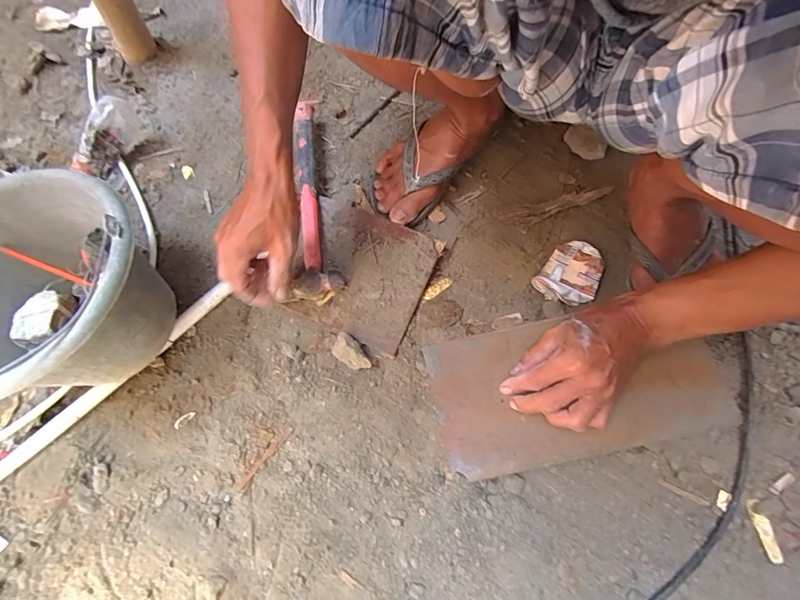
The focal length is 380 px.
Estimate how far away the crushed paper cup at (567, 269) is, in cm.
51.6
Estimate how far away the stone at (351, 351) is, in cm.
50.0
